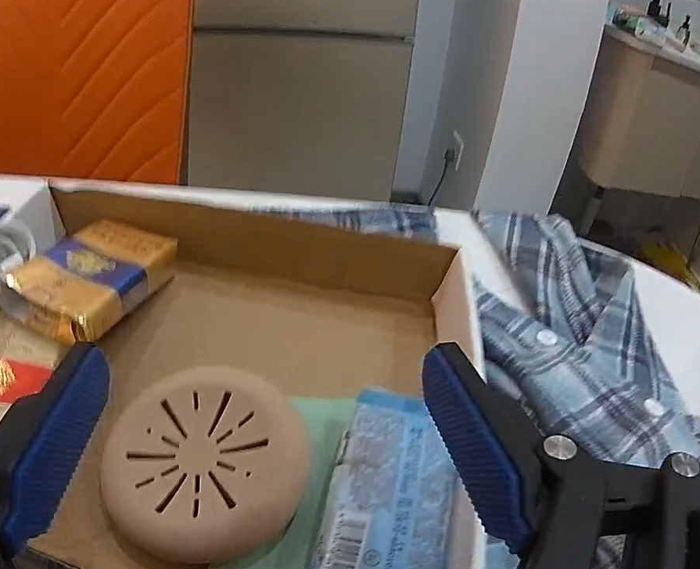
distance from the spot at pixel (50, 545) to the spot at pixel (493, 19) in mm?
1223 mm.
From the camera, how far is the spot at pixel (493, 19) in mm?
1001 mm.
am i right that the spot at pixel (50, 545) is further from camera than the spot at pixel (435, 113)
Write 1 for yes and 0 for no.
0
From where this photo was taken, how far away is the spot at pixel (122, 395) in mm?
193 mm.
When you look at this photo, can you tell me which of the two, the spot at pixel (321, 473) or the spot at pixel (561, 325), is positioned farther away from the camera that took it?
The spot at pixel (561, 325).
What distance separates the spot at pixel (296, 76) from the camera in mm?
860 mm.
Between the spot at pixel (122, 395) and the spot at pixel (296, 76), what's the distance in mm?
805 mm.
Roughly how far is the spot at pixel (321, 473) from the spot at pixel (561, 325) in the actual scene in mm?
170 mm.
